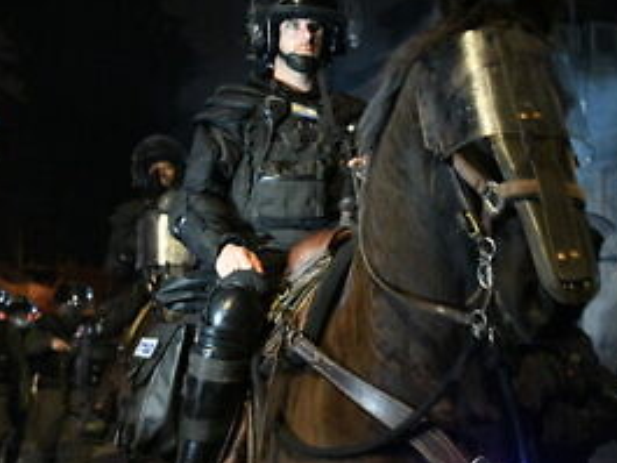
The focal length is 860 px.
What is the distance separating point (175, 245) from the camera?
244 inches

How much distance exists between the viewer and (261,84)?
4.04 meters

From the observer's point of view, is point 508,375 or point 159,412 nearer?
point 508,375

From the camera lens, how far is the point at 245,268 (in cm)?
344

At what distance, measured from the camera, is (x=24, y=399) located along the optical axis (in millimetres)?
10771

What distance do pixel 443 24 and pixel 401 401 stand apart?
44.9 inches

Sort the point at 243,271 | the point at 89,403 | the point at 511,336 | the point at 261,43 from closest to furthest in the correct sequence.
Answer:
the point at 511,336, the point at 243,271, the point at 261,43, the point at 89,403

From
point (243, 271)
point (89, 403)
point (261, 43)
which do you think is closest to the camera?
point (243, 271)

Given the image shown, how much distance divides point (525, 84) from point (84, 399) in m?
7.64

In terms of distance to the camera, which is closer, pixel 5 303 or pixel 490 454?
pixel 490 454

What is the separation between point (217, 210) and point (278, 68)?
814 mm

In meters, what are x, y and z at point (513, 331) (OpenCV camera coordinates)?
(0.56, 0.27, 2.33)

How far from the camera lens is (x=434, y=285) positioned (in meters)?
2.56

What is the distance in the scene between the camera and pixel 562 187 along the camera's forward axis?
2.08 meters

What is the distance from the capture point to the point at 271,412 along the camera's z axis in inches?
121

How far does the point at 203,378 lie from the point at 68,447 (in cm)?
1216

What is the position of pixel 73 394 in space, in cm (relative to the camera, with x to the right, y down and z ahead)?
(-290, 202, 1087)

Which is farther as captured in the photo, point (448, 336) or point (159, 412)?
point (159, 412)

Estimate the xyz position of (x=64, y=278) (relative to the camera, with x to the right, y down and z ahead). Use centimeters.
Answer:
(-718, 137, 2588)

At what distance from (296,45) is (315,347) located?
1616 mm

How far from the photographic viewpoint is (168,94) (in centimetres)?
2925

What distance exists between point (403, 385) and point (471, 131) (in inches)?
34.3

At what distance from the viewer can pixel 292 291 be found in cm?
343
